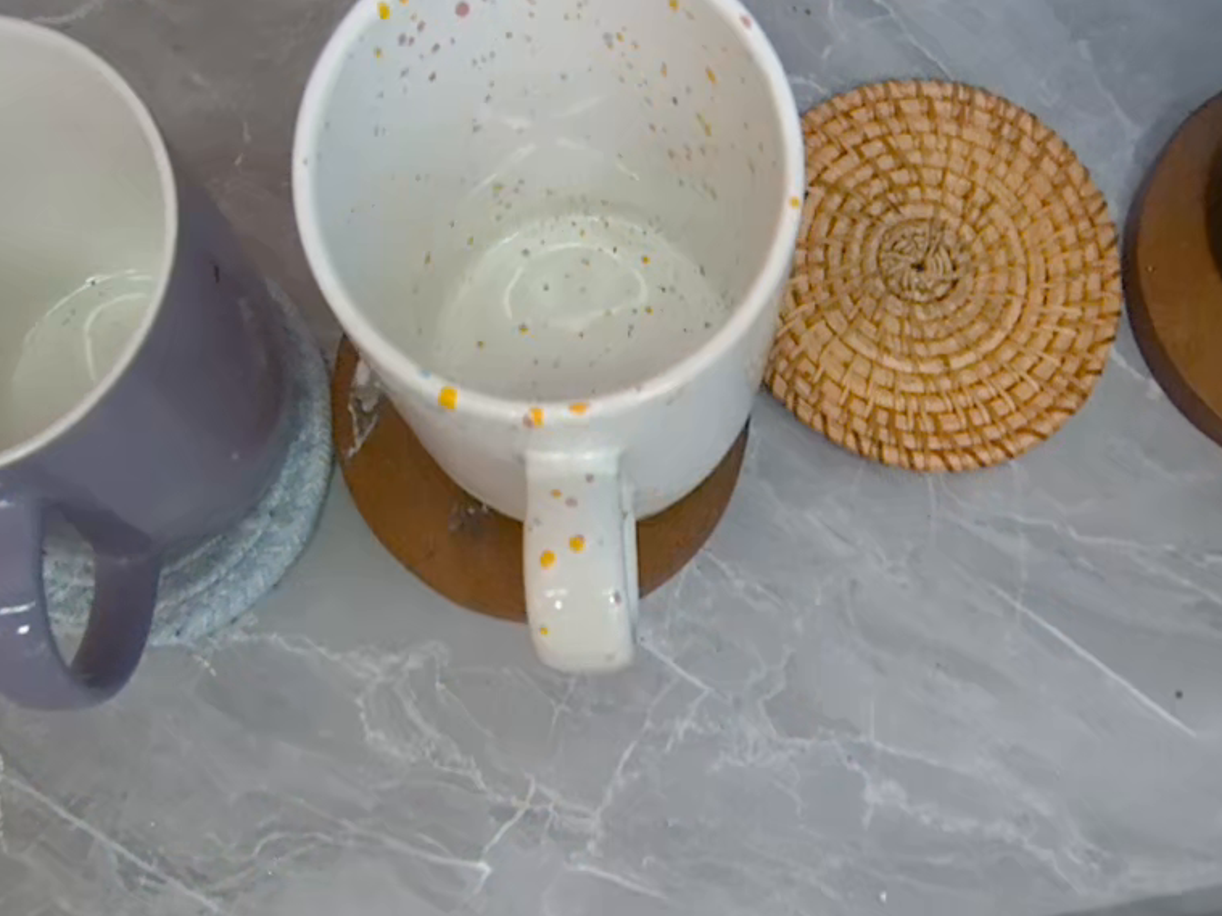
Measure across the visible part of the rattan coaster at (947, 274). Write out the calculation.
Actual span ≈ 10.6 cm
Edges: (924, 470), (982, 90)
Span in pixels = sqrt((982 - 924)^2 + (470 - 90)^2) = 384 px
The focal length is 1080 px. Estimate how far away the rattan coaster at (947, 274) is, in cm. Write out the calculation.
Depth = focal length * actual span / span in pixels = 1080 * 10.6 / 384 = 29.8 cm
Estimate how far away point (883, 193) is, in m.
0.300
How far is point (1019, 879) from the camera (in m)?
0.273
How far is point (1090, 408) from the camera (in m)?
0.295
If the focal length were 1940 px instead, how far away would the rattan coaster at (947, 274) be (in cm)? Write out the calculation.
Depth = focal length * actual span / span in pixels = 1940 * 10.6 / 384 = 53.6 cm
